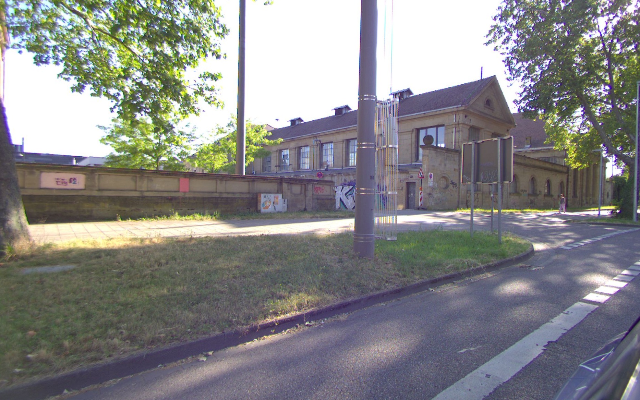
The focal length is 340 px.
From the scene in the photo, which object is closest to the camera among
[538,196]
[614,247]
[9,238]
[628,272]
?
[9,238]

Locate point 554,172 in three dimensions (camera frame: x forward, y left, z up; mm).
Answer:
(41323, -28289, 3243)

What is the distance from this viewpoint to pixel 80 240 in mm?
7139

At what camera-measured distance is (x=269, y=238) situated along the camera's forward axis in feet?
29.1

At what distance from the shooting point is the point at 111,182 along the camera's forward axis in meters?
11.7

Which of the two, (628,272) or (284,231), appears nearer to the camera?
(628,272)

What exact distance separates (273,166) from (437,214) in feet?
108

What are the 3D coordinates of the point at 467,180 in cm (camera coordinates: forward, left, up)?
(1032, -444, 56)

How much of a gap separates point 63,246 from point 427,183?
2188 cm

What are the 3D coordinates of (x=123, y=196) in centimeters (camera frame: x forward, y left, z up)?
(1185, 689, 13)

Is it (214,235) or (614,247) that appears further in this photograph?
(614,247)

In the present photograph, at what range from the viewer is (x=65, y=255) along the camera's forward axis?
6.00m

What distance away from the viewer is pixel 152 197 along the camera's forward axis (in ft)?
40.9

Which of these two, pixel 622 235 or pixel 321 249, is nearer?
pixel 321 249

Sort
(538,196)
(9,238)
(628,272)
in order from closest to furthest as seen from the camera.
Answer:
(9,238)
(628,272)
(538,196)

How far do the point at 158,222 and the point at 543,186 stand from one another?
42.0 metres

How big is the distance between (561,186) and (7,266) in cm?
5208

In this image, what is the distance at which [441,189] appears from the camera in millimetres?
25269

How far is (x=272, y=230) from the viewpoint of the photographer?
9.92 metres

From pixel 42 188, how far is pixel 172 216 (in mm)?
3850

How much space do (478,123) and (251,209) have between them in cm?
2202

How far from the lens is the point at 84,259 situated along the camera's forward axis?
5856 mm

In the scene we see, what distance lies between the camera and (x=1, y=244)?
5656 millimetres
